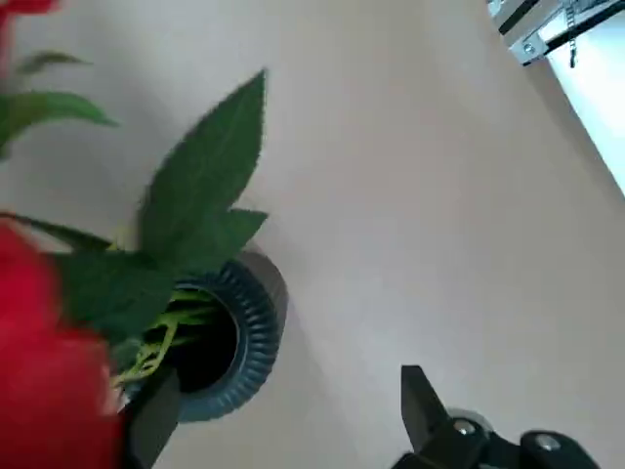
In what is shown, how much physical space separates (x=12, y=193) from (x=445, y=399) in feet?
1.622

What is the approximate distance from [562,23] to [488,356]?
0.378 meters

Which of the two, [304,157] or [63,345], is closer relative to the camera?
[63,345]

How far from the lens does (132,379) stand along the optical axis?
26.0 centimetres

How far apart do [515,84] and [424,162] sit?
0.137 m

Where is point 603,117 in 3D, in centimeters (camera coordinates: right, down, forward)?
(32.4, -13.3, 42.0)

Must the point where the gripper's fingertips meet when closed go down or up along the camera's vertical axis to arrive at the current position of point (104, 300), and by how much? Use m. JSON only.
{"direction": "up", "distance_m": 0.029}

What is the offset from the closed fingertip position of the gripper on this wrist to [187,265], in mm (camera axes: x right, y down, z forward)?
(-50, -41, 18)

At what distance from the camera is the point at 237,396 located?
0.264 meters

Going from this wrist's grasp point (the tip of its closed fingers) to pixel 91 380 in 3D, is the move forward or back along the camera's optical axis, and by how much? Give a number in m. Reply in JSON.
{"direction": "back", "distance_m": 0.048}

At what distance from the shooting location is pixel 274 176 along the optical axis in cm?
39.6

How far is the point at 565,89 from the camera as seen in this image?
1.374 ft

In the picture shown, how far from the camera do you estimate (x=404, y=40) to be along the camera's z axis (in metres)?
0.411

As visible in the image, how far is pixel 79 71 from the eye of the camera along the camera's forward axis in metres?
0.389

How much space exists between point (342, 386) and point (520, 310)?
0.682 feet

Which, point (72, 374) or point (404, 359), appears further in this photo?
point (404, 359)

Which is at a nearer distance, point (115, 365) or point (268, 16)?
point (115, 365)

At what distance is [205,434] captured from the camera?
38.2 cm

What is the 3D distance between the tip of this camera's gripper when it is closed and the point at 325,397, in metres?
0.261

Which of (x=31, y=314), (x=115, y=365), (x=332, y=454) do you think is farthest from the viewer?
(x=332, y=454)

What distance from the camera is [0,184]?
0.379m

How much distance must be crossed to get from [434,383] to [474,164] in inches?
9.38

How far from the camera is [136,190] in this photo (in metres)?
0.388

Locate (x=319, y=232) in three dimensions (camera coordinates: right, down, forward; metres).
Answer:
(0.006, -0.004, 0.397)

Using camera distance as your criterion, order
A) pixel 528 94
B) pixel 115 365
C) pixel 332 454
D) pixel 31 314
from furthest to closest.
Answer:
pixel 528 94 → pixel 332 454 → pixel 115 365 → pixel 31 314

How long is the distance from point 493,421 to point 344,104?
0.374 metres

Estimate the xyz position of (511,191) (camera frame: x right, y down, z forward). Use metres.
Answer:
(0.216, -0.049, 0.411)
